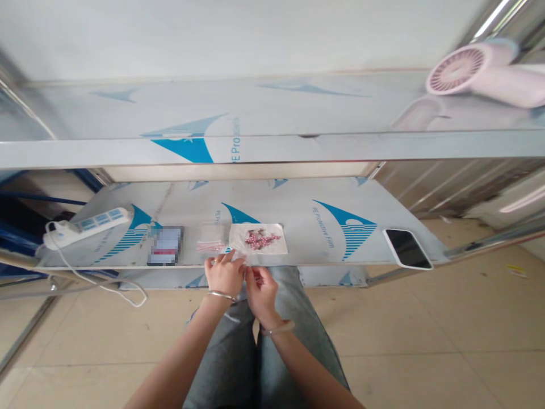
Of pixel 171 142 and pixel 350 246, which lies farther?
pixel 350 246

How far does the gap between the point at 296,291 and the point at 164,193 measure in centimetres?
65.0

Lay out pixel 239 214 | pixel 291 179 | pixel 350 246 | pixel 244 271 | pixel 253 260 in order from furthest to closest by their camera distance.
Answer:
pixel 291 179, pixel 239 214, pixel 350 246, pixel 253 260, pixel 244 271

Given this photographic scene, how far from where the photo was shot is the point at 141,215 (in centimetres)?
57.8

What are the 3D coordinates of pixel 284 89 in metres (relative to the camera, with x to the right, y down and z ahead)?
(0.021, -0.303, 0.373)

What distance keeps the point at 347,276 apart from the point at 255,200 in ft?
2.182

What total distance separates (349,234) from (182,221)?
547 mm

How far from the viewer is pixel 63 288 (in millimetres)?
707

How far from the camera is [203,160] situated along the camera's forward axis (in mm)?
166

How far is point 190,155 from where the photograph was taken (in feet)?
0.525

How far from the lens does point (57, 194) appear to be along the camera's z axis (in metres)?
0.700

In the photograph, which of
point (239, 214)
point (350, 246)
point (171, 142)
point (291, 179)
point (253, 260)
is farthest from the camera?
point (291, 179)

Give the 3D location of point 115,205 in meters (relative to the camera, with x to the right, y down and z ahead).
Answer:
(-0.598, 0.005, 0.596)

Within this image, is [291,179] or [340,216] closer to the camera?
[340,216]

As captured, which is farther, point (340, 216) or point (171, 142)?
point (340, 216)

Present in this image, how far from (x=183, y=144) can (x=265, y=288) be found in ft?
1.174

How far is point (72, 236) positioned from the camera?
1.463 ft

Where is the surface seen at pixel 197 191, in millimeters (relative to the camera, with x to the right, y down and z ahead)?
(-313, -75, 715)

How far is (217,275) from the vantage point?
13.42 inches

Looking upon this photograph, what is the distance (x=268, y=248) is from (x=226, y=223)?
0.584ft

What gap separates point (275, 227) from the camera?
61.1 cm

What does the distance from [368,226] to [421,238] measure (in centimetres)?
13.0

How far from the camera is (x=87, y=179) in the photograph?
63.4 centimetres
